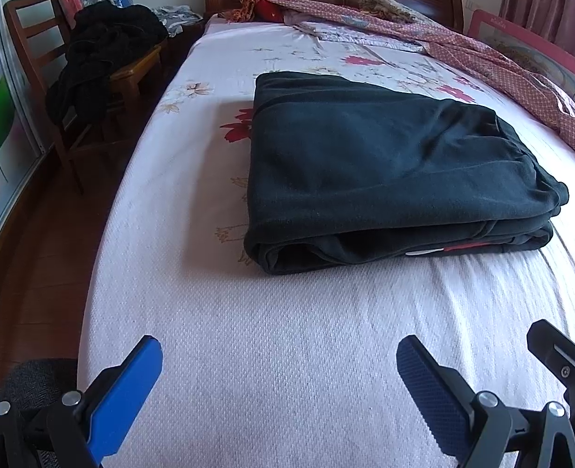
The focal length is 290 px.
**Question:** Which of these two is further from the camera: the spot at pixel [85, 56], the spot at pixel [323, 256]?
**Answer:** spot at pixel [85, 56]

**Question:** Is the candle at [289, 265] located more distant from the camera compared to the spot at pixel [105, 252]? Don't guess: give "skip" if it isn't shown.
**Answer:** skip

**Question:** Tell which is farther away: the spot at pixel [151, 351] or the spot at pixel [140, 277].
**Answer:** spot at pixel [140, 277]

**Question:** The bed at [278, 366] is how far from the camera? (Unit: centimetres) A rough figure will do. Don't guess: give "skip" if it isn't shown.
**Answer:** 14

